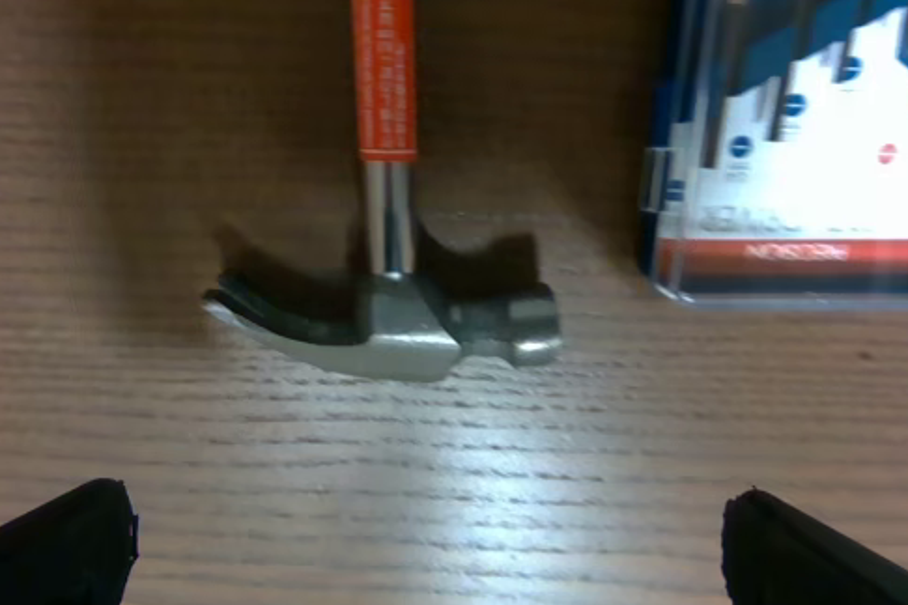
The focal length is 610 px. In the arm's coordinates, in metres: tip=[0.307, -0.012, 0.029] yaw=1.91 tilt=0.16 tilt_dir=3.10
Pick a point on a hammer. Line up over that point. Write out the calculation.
Hammer: pixel (413, 331)
Where the gripper would land: (417, 400)
Gap right in the image ≈ -0.001 m
Gap up in the image ≈ 0.022 m
Image right, in the arm's axes = (cos(yaw), sin(yaw)) = (cos(1.91), sin(1.91)) = (-0.333, 0.943)
Image up, in the arm's axes = (-sin(yaw), cos(yaw)) = (-0.943, -0.333)
Move = gap right × image right + gap up × image up = -0.001 × (-0.333, 0.943) + 0.022 × (-0.943, -0.333) = (-0.020, -0.008) m
Goal = tip + move = (0.307, -0.012) + (-0.020, -0.008) = (0.287, -0.020) m
Length of the move = √((-0.020)² + (-0.008)²) = 0.022 m
Lined up to begin with (within 0.02 m)? 0.022 ≥ 0.02, so no
